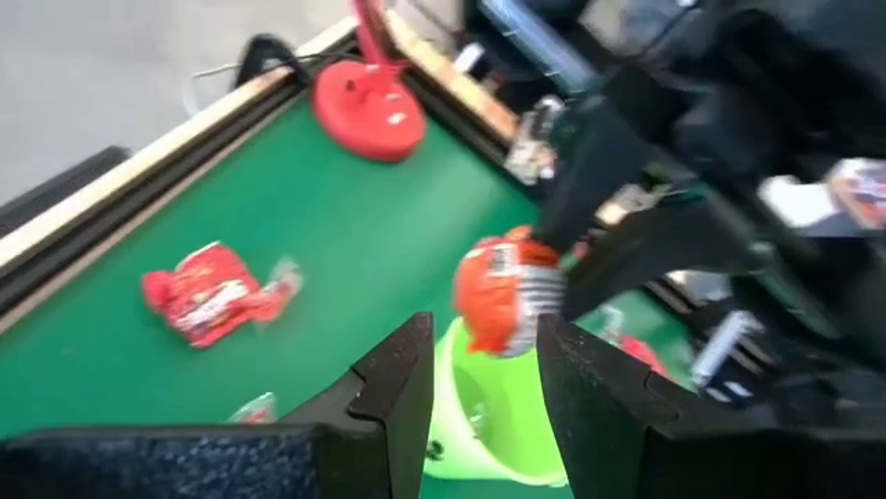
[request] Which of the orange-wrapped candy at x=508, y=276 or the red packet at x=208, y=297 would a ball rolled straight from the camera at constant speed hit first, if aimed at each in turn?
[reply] the orange-wrapped candy
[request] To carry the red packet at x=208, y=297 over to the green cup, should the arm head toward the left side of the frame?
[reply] no
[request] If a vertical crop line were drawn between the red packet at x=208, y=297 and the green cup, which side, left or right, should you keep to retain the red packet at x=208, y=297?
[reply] left
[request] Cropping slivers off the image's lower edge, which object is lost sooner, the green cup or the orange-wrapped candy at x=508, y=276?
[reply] the green cup
